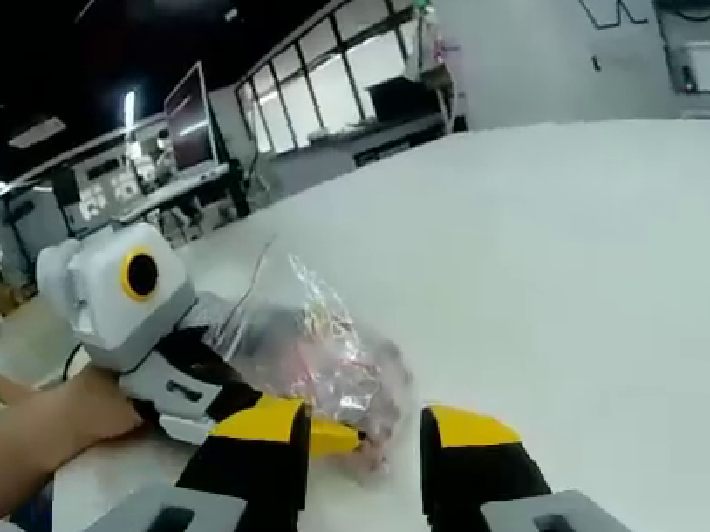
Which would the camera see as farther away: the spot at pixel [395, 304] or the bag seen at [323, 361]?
the spot at pixel [395, 304]
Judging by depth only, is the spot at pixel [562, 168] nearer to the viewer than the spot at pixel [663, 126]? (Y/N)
Y
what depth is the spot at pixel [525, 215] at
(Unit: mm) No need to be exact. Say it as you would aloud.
three hundred eighty-eight millimetres
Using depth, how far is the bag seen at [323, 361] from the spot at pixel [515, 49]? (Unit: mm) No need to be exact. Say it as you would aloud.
two thousand eight hundred fifty millimetres
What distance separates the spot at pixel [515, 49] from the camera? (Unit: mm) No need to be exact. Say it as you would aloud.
two thousand one hundred eighty millimetres
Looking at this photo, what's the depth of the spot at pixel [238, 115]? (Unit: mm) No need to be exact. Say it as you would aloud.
five thousand two hundred four millimetres
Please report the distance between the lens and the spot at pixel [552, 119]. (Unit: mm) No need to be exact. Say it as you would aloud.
two thousand two hundred ninety-two millimetres
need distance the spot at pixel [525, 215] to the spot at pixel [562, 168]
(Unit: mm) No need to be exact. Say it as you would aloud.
two hundred eight millimetres
